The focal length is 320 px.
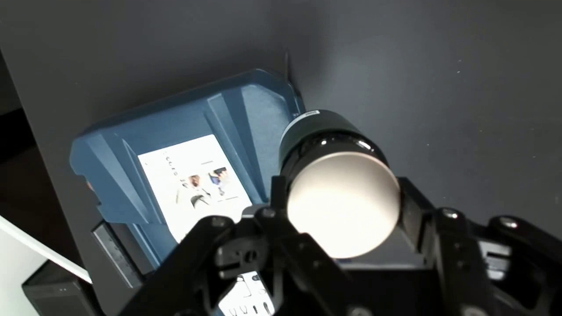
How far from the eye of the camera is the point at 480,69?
1.252 ft

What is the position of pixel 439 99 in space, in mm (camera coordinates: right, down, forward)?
(195, -75, 401)

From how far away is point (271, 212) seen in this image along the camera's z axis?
12.3 centimetres

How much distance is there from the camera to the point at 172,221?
1.342 feet

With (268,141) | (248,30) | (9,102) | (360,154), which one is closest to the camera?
(360,154)

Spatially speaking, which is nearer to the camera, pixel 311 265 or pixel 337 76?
pixel 311 265

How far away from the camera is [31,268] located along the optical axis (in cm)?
112.3

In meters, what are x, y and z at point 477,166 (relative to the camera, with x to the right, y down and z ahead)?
(0.264, 0.009, 0.435)

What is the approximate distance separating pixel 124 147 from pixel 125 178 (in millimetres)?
42

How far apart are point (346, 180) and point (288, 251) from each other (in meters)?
0.061

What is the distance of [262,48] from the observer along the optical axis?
39.1 centimetres

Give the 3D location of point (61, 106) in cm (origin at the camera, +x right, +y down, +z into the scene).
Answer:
(-31.0, -7.5, 45.2)

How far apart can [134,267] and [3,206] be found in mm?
1198

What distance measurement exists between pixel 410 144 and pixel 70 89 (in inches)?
18.32

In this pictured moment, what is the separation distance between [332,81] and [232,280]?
327 mm

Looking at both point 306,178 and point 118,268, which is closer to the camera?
point 306,178

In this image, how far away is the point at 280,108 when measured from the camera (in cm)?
32.9

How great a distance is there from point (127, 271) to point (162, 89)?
0.931 feet

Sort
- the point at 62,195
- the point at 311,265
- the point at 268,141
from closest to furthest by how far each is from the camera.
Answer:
the point at 311,265 → the point at 268,141 → the point at 62,195

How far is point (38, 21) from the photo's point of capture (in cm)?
40.5

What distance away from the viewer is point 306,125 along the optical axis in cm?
20.4

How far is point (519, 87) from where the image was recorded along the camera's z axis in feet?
1.268

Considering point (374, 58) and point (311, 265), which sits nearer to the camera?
point (311, 265)
